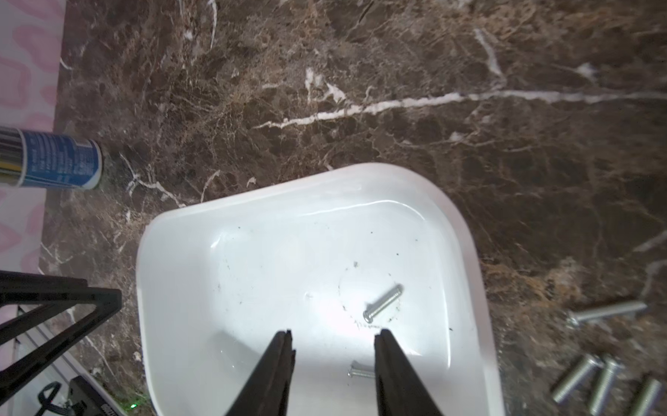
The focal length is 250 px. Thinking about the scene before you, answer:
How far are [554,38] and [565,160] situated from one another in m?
0.067

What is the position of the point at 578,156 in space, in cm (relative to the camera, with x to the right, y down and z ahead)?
(14.0, -2.8, 14.6)

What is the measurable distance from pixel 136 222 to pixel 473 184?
0.367 m

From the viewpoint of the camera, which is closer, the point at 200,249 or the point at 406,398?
the point at 406,398

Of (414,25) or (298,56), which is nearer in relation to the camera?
(414,25)

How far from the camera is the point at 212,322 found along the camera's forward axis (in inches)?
10.19

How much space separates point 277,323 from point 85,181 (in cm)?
32.0

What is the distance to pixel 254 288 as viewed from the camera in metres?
0.236

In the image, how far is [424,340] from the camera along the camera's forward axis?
17.8cm

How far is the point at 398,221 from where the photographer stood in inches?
7.21

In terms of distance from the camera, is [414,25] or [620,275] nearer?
[620,275]

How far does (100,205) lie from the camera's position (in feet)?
1.116

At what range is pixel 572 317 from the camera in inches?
5.73

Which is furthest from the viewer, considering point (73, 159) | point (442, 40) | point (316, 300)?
point (73, 159)

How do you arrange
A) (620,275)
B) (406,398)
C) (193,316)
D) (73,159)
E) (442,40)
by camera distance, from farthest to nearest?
(73,159), (193,316), (442,40), (620,275), (406,398)

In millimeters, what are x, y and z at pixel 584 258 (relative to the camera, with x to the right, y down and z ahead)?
(142, 27, 146)

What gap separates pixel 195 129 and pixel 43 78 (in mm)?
377

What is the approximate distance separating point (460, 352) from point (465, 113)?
0.146 meters

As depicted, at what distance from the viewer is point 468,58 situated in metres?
0.165

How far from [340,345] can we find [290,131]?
172 millimetres

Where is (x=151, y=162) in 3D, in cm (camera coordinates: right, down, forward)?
(-21.6, -5.1, 29.4)

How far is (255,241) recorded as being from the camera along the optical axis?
9.21 inches

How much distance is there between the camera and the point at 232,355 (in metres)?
0.249
